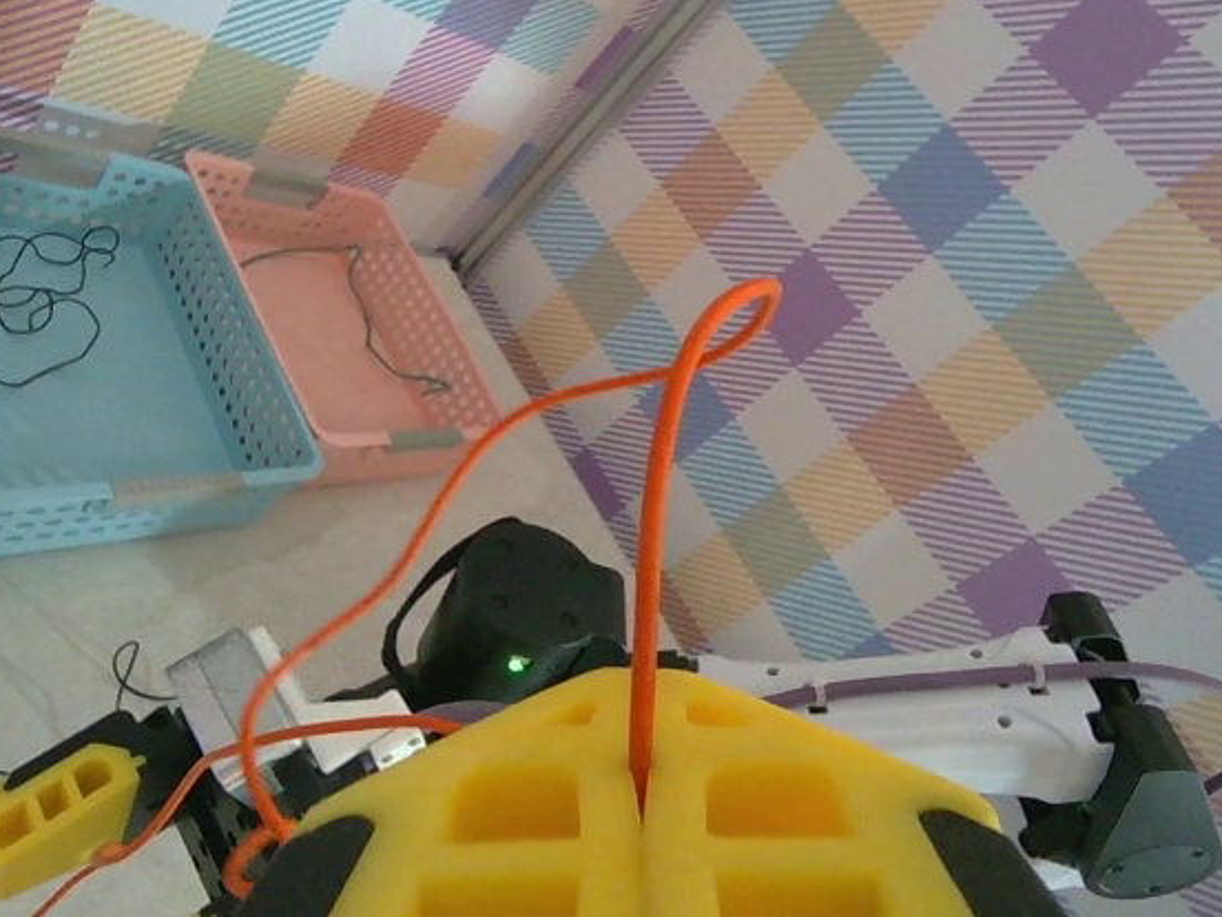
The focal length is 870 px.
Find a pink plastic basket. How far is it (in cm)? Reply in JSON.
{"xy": [299, 308], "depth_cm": 80.1}
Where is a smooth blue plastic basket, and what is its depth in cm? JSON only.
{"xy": [175, 430], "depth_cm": 62.3}
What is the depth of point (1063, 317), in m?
0.767
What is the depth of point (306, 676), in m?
0.579
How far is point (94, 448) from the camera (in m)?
0.570
